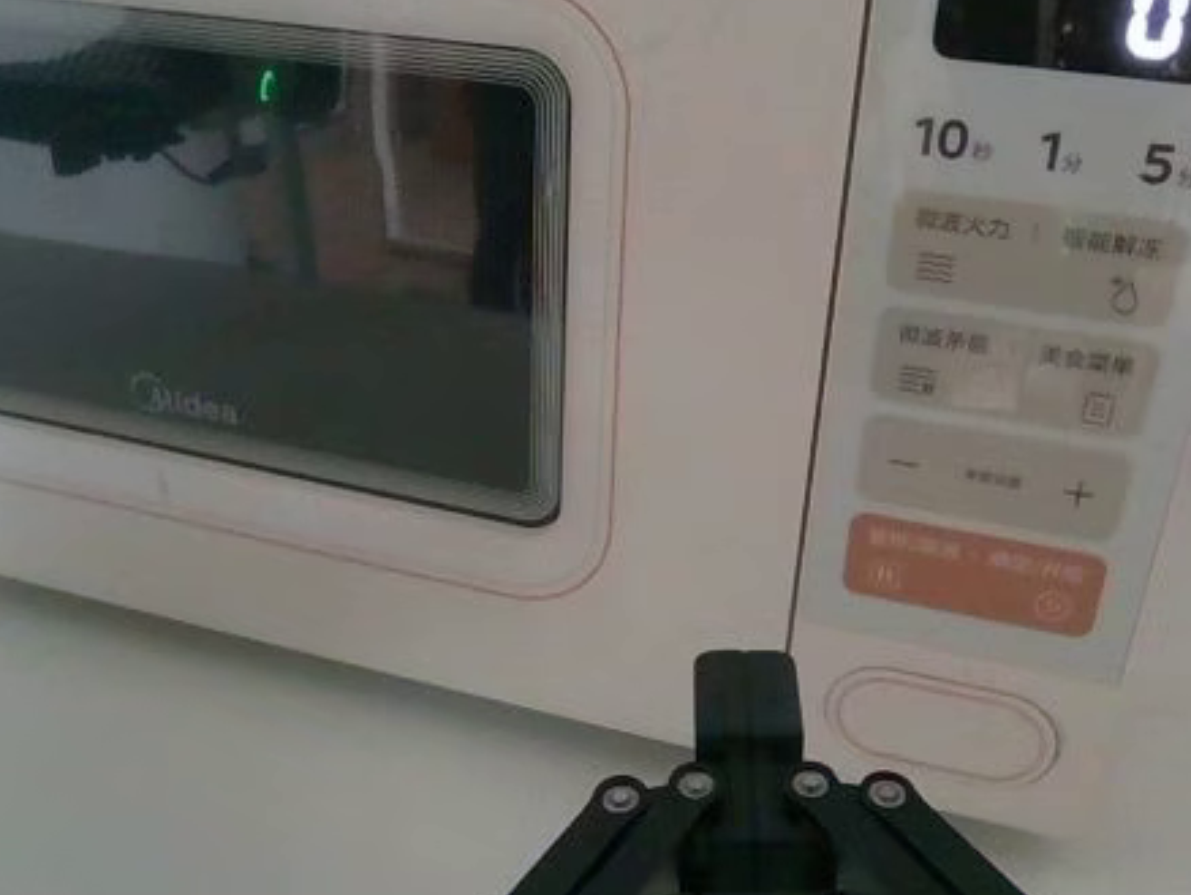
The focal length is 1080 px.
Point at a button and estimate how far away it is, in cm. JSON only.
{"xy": [944, 730], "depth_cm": 27.2}
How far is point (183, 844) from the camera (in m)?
0.274
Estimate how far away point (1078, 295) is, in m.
0.226
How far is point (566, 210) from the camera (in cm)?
25.1
